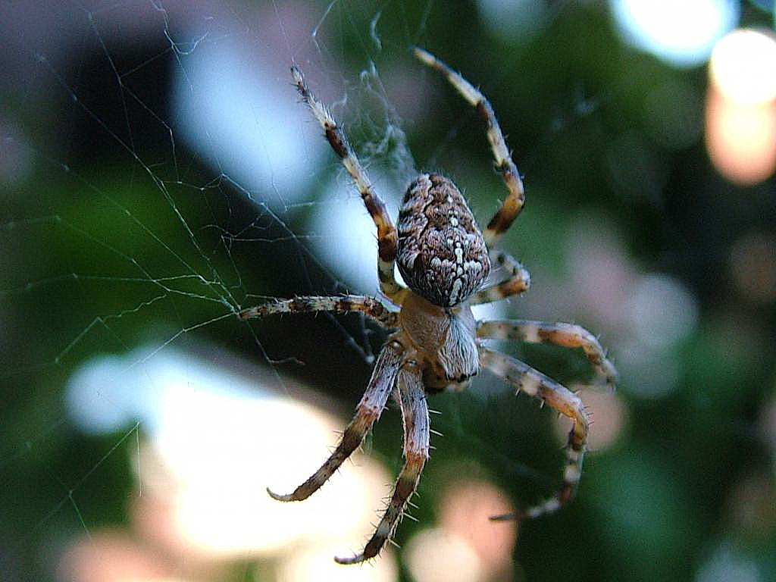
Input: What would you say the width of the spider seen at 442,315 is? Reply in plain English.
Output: The estimated width of the spider seen at 442,315 is 0.8in.
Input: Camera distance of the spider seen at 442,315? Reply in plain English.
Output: Measured from the camera, the spider seen at 442,315 is 2.2in away.
